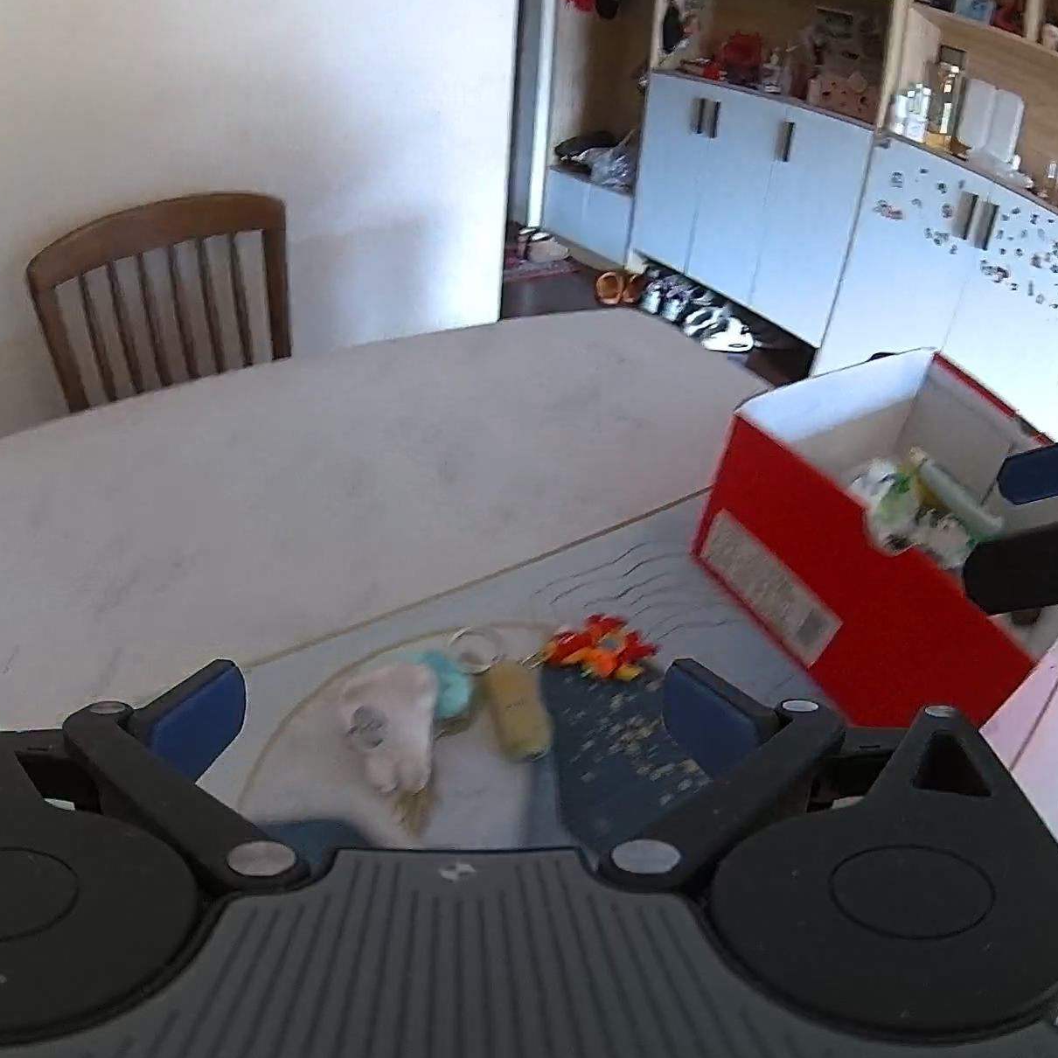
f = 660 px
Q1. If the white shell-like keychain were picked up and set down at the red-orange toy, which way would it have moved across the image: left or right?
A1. right

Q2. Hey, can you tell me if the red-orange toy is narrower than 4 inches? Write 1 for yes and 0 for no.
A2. 1

